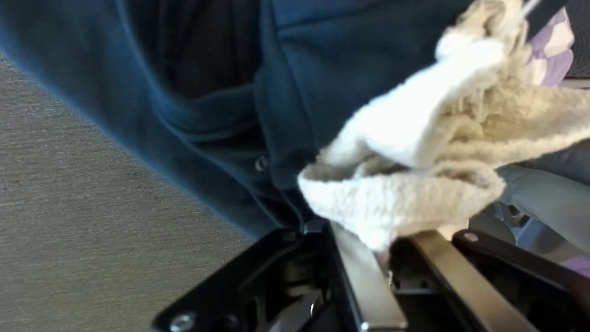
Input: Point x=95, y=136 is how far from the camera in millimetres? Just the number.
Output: 1280
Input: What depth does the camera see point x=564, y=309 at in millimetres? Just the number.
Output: 96
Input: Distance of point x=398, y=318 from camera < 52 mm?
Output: No.
